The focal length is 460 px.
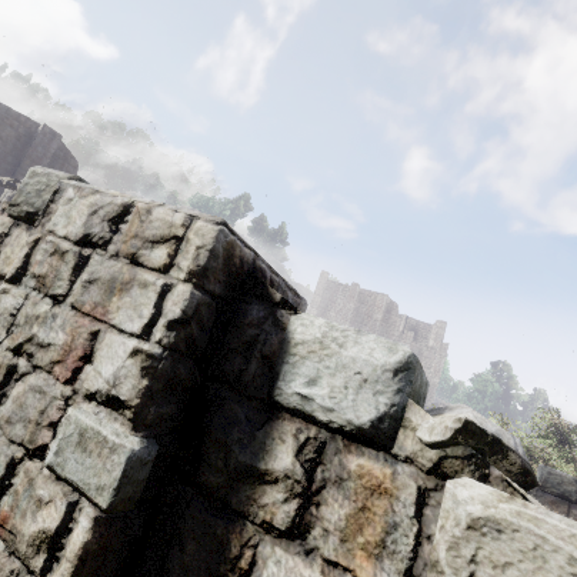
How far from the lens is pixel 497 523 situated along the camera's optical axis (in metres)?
1.83

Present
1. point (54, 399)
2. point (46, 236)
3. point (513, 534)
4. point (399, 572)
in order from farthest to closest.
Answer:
point (46, 236) > point (54, 399) > point (399, 572) > point (513, 534)

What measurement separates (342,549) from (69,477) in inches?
46.6

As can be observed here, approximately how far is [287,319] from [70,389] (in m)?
1.09

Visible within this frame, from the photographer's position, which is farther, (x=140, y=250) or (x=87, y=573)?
(x=140, y=250)

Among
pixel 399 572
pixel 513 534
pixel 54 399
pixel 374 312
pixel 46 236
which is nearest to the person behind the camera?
pixel 513 534

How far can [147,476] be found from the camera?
214cm

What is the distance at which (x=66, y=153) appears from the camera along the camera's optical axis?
2753 cm

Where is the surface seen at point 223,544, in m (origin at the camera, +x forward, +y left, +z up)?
(2.19, 0.29, -1.11)

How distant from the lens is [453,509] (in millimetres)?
1896

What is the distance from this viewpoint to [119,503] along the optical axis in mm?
2007

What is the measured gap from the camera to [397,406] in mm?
2080

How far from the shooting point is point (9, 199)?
19381mm

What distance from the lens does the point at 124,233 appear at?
2.43 meters

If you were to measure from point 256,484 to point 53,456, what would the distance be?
91 cm

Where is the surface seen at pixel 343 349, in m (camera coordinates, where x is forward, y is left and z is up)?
(2.20, -0.25, -0.27)

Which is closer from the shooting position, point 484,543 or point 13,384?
point 484,543

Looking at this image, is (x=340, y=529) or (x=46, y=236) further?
(x=46, y=236)

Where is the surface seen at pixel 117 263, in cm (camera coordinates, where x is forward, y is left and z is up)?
(238, 90, 14)

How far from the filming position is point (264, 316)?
2442 mm

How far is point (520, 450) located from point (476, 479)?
296 millimetres

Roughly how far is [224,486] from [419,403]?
3.42 feet

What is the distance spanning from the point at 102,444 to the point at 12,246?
6.65 ft
